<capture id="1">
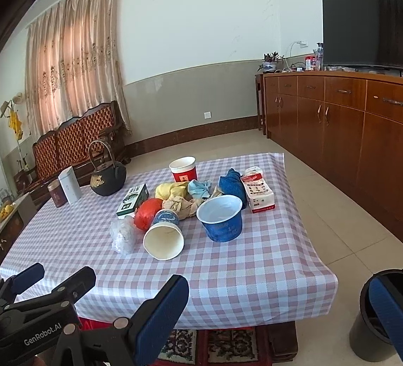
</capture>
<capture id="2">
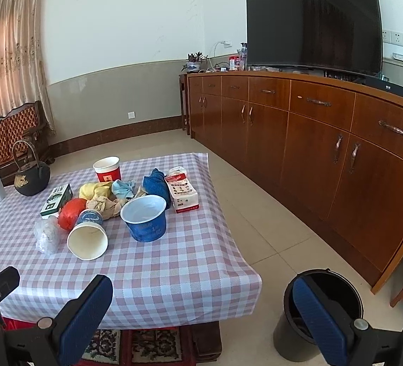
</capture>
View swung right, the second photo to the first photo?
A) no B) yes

A

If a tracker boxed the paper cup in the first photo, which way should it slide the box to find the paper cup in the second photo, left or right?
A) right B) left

B

